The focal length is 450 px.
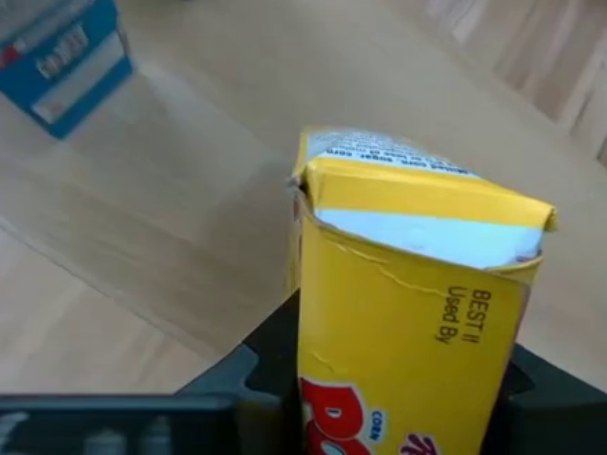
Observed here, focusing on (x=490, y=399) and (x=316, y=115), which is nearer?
(x=490, y=399)

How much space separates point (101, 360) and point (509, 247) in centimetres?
30.5

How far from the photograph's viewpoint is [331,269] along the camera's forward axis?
2.37 inches

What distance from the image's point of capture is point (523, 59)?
41.3 cm

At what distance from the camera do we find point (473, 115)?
8.69 inches

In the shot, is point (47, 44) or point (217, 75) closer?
point (47, 44)

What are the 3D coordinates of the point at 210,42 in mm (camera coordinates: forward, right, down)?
(193, -39, -79)

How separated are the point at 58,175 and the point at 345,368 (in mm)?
153

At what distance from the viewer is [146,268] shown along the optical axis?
0.18 m

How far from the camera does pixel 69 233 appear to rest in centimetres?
17.2

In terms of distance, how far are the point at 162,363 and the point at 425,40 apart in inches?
10.22

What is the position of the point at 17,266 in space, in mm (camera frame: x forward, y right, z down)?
(298, -185, 26)

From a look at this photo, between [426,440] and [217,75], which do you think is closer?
[426,440]

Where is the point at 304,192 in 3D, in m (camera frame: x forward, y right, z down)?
(0.063, 0.000, -0.005)

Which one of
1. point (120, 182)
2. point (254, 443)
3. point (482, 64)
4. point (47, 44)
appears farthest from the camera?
point (482, 64)

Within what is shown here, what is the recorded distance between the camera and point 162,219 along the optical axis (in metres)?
0.18

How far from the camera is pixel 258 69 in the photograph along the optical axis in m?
0.20

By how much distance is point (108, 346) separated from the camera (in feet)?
0.99

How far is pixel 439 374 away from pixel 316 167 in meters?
0.03

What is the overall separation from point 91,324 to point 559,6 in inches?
19.91

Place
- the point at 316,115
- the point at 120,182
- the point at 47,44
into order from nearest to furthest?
the point at 47,44 → the point at 120,182 → the point at 316,115

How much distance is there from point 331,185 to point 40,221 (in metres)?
0.15

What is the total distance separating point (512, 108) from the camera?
0.23 meters
